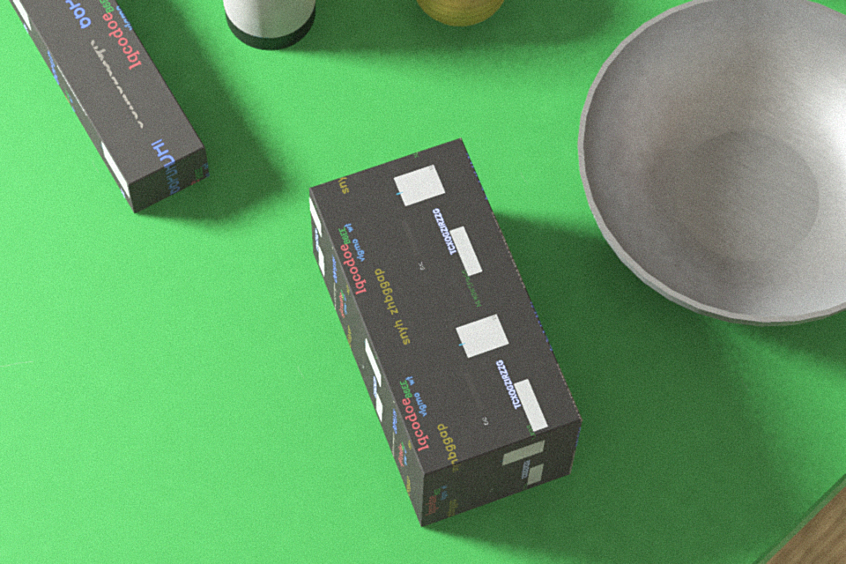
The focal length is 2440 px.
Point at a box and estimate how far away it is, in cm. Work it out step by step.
Position in the image: (443, 331)
Edges: (380, 164), (510, 495)
Size in the image = sqrt((510 - 380)**2 + (495 - 164)**2) = 356 px
Actual size ~ 18.4 cm
Depth = focal length * actual size / size in the image = 2440 * 18.4 / 356 = 126.1 cm
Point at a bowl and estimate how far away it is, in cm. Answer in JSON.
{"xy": [726, 158], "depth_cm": 135.5}
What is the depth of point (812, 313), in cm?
126.0
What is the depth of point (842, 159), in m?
1.351
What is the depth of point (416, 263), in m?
1.239
